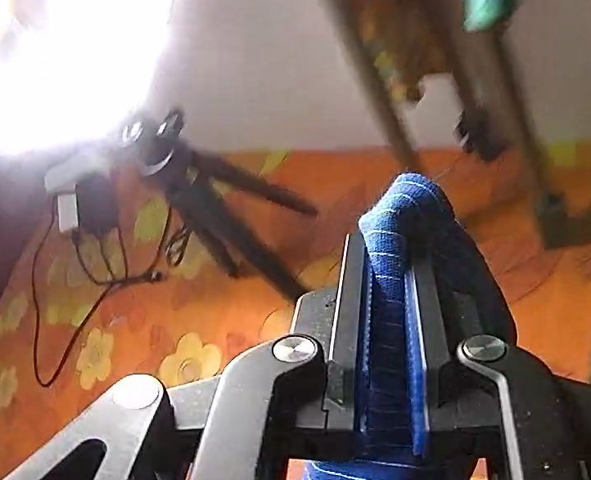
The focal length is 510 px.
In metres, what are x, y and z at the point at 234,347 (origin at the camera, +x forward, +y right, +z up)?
(0.420, -0.053, -0.092)

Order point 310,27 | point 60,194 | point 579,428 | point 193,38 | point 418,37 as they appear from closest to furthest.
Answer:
1. point 579,428
2. point 418,37
3. point 310,27
4. point 193,38
5. point 60,194

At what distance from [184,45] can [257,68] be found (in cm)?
7.0

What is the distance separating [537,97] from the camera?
32.0 cm

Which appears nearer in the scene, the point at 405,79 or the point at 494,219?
the point at 405,79

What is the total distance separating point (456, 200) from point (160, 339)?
0.30 metres

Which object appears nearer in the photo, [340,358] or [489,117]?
[340,358]

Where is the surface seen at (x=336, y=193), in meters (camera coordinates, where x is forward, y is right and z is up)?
(0.441, 0.035, 0.041)

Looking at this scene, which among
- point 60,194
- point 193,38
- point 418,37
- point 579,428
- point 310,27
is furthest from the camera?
point 60,194

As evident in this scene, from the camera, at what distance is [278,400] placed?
0.254 feet

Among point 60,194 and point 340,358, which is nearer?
point 340,358

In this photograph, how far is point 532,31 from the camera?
0.27 metres

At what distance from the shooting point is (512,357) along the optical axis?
0.08 metres

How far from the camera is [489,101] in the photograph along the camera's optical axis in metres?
0.33

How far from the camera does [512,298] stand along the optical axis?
31.2cm

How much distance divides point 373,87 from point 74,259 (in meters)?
0.51

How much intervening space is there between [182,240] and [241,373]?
0.45 meters

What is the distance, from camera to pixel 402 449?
0.300 ft

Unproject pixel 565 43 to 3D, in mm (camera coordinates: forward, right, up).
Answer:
(269, 171, 120)

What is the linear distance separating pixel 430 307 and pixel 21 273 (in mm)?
753

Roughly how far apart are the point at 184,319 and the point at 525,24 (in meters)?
0.38

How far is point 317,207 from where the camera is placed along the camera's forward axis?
44.4cm

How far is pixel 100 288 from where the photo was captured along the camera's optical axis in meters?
0.56
